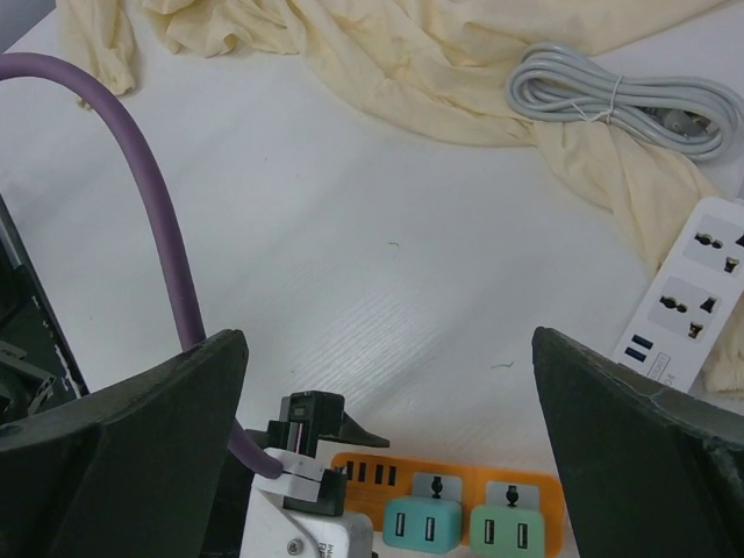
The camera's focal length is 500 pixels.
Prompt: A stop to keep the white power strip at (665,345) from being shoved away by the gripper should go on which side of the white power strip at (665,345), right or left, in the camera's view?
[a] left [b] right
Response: b

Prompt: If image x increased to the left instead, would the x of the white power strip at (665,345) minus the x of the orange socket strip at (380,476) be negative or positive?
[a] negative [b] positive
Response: a

